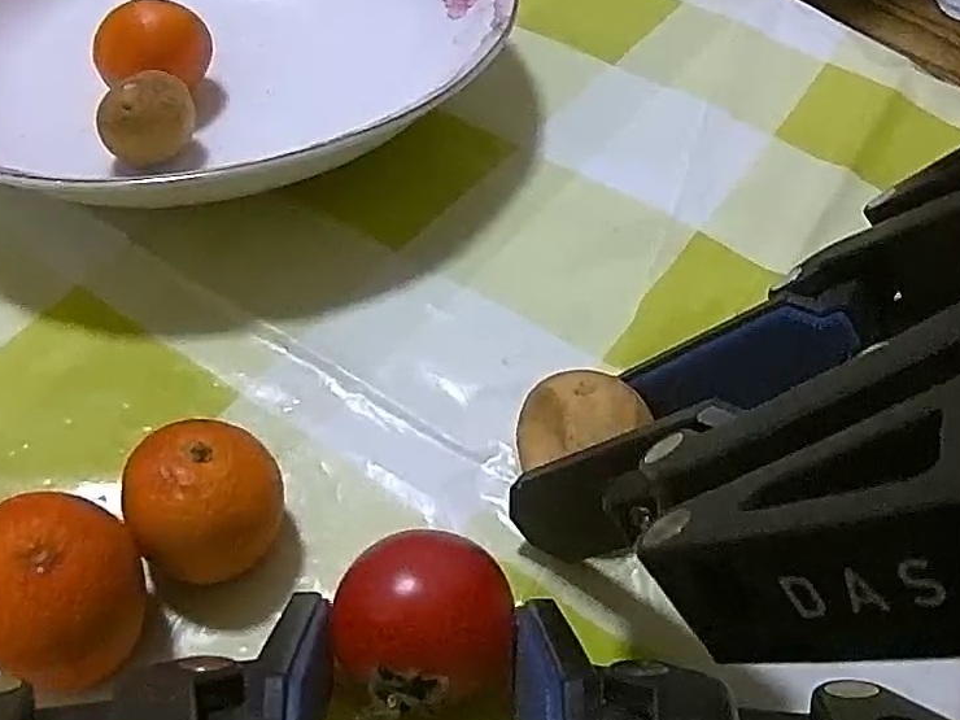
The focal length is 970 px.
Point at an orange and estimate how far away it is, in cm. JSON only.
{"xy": [204, 498], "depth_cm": 16.3}
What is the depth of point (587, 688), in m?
0.112
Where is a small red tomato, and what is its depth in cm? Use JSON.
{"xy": [419, 615], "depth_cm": 13.9}
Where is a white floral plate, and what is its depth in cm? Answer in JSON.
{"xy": [348, 0], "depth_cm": 29.3}
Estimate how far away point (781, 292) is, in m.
0.164
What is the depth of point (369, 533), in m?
0.185
